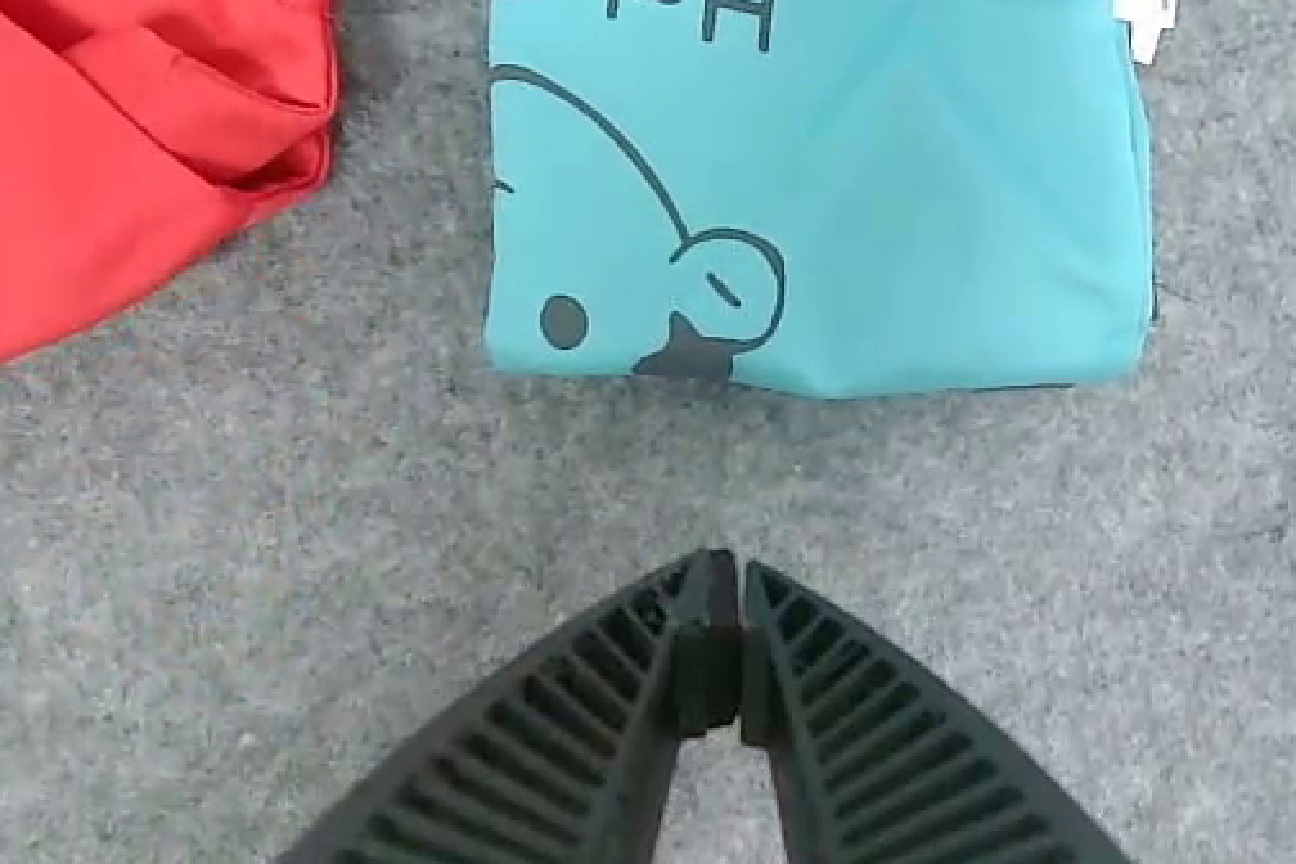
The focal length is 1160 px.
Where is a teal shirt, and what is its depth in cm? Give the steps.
Position in the image: (819, 96)
Edges: (492, 88), (1137, 88)
Apparent span = 1137 - 492 = 645 px
Physical span ≈ 13.9 cm
Distance from the camera = focal length * physical span / apparent span = 1160 * 13.9 / 645 = 25.0 cm
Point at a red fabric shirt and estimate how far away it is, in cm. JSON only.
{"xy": [155, 91], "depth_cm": 22.8}
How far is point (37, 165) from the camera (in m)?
0.219
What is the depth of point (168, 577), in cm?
25.2
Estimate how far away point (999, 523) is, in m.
0.302
